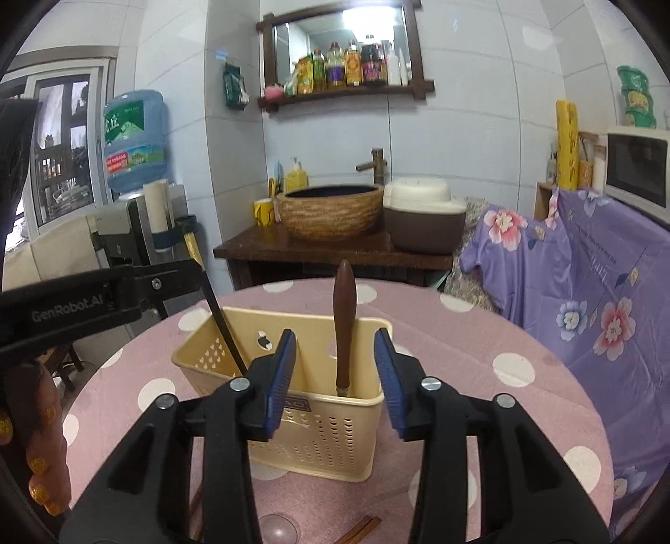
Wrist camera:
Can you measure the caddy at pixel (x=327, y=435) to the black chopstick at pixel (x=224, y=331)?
roughly 11.4 cm
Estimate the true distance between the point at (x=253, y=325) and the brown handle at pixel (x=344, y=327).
roughly 7.9 cm
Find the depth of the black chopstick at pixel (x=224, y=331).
roughly 19.2 cm
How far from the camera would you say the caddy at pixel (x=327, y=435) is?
roughly 14.1 cm
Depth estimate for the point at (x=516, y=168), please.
roughly 84.9 cm
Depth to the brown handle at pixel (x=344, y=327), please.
roughly 16.8 cm
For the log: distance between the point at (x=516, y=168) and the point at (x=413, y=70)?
roughly 60.6 cm
